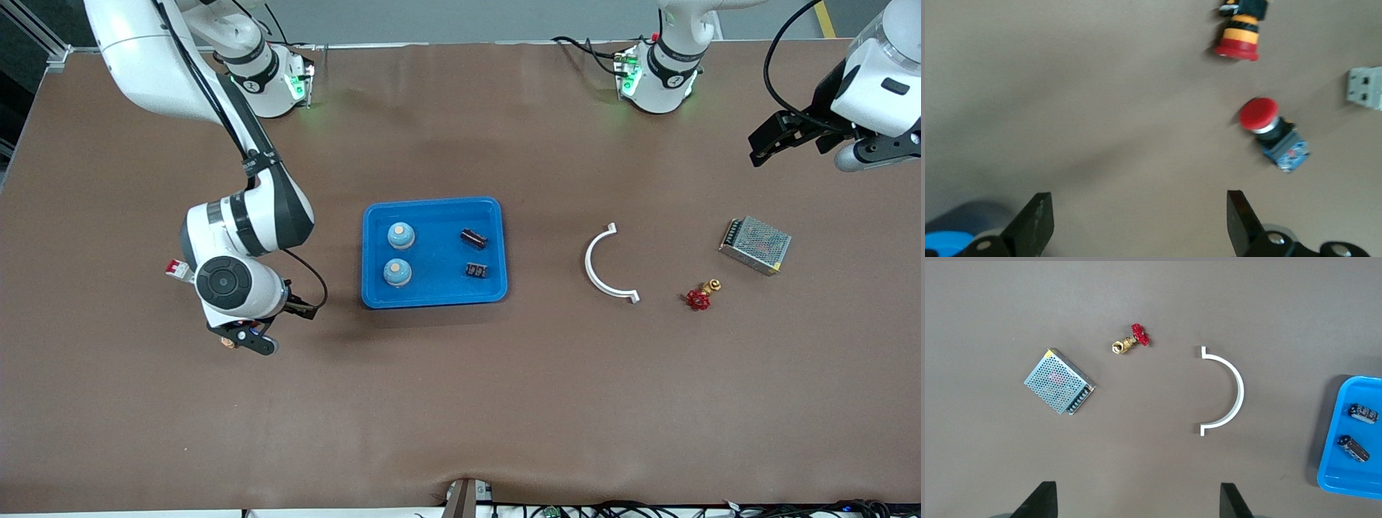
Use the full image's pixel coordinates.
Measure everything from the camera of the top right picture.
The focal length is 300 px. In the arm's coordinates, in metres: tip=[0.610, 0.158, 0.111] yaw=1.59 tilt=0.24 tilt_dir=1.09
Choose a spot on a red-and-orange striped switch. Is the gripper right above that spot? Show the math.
Red-and-orange striped switch: at (1243, 22)
Going straight down, the gripper lands at: (1120, 126)
Error right in the image ≈ 0.106 m
Error up in the image ≈ 0.092 m
Image right, in the arm's axes = (cos(yaw), sin(yaw)) = (cos(1.59), sin(1.59)) = (-0.019, 1.000)
Image up, in the arm's axes = (-sin(yaw), cos(yaw)) = (-1.000, -0.019)
Move = error right × image right + error up × image up = 0.106 × (-0.019, 1.000) + 0.092 × (-1.000, -0.019) = (-0.094, 0.104) m
Target = tip + move = (0.610, 0.158) + (-0.094, 0.104) = (0.516, 0.262) m
Length of the move = √((-0.094)² + 0.104²) = 0.140 m
Lined up (within 0.02 m)? 0.140 ≥ 0.02, so no
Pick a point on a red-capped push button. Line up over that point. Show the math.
Red-capped push button: at (1272, 131)
Going straight down, the gripper lands at: (1120, 126)
Error right in the image ≈ 0.141 m
Error up in the image ≈ -0.010 m
Image right, in the arm's axes = (cos(yaw), sin(yaw)) = (cos(1.59), sin(1.59)) = (-0.019, 1.000)
Image up, in the arm's axes = (-sin(yaw), cos(yaw)) = (-1.000, -0.019)
Move = error right × image right + error up × image up = 0.141 × (-0.019, 1.000) + (-0.010) × (-1.000, -0.019) = (0.007, 0.141) m
Target = tip + move = (0.610, 0.158) + (0.007, 0.141) = (0.617, 0.299) m
Length of the move = √(0.007² + 0.141²) = 0.141 m
Lined up before the move (within 0.02 m)? 0.141 ≥ 0.02, so no
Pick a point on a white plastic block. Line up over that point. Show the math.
White plastic block: at (1376, 88)
Going straight down, the gripper lands at: (1120, 126)
Error right in the image ≈ 0.253 m
Error up in the image ≈ 0.027 m
Image right, in the arm's axes = (cos(yaw), sin(yaw)) = (cos(1.59), sin(1.59)) = (-0.019, 1.000)
Image up, in the arm's axes = (-sin(yaw), cos(yaw)) = (-1.000, -0.019)
Move = error right × image right + error up × image up = 0.253 × (-0.019, 1.000) + 0.027 × (-1.000, -0.019) = (-0.032, 0.252) m
Target = tip + move = (0.610, 0.158) + (-0.032, 0.252) = (0.578, 0.410) m
Length of the move = √((-0.032)² + 0.252²) = 0.254 m
Lined up before the move (within 0.02 m)? 0.254 ≥ 0.02, so no
